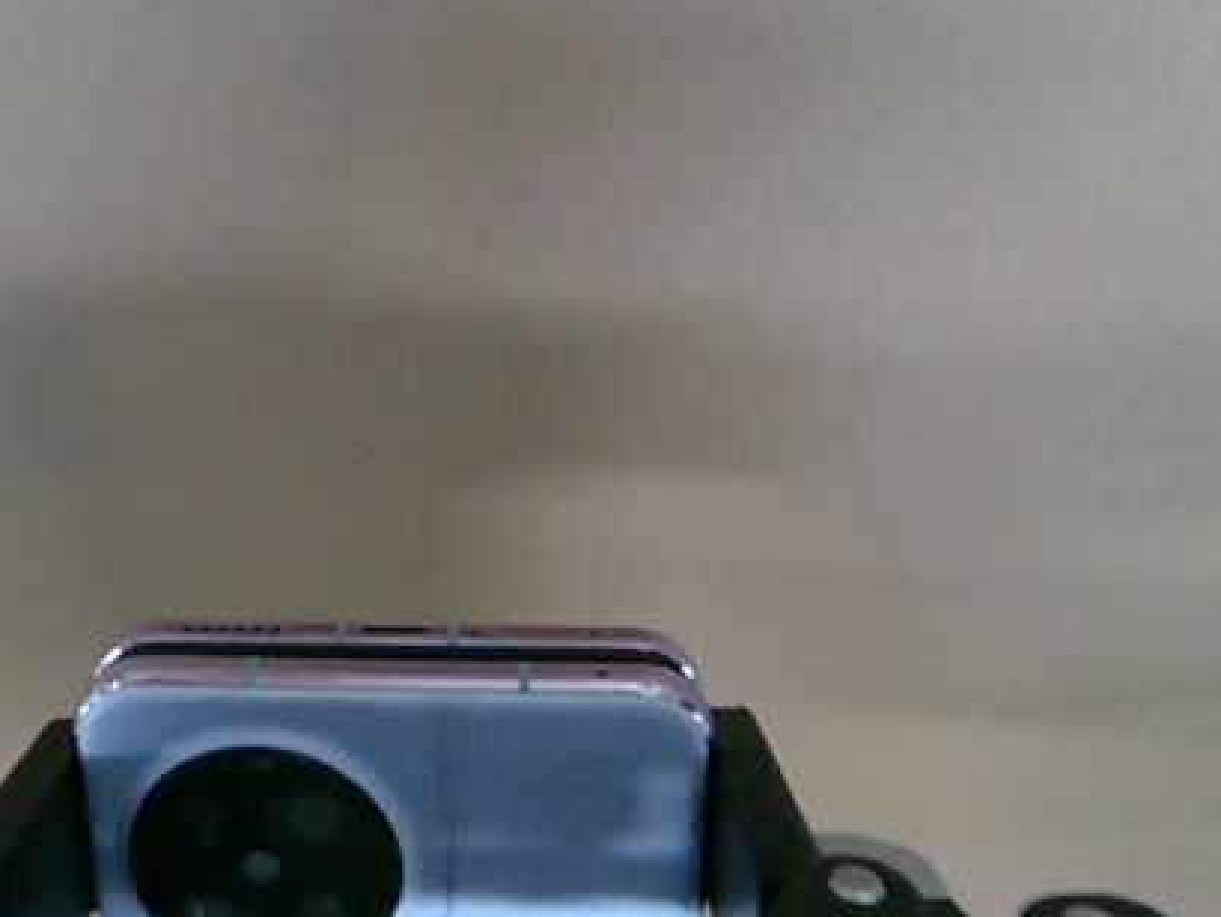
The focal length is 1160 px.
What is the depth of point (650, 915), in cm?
13.2
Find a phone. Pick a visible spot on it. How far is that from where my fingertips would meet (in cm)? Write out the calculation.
Where the fingertips would meet: at (401, 745), depth ~ 16.4 cm
Phone: at (415, 829), depth ~ 12.8 cm
Forward = object depth - fingertip depth = 12.8 - 16.4 = -3.6 cm
Right of the fingertips ~ 0.4 cm
Down from the fingertips ~ -0.3 cm
Total distance = sqrt(forward**2 + right**2 + down**2) = sqrt((-3.6)**2 + 0.4**2 + (-0.3)**2) = 3.6 cm
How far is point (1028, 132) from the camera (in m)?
0.20
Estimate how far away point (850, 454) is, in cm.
22.7
